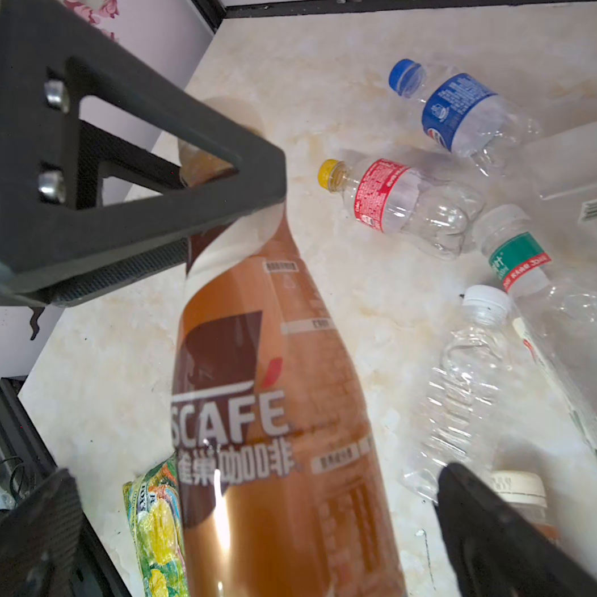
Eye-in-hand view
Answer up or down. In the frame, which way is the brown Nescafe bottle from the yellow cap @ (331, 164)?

down

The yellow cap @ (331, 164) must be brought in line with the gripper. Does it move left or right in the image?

left

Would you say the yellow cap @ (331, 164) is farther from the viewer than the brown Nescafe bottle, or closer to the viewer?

farther

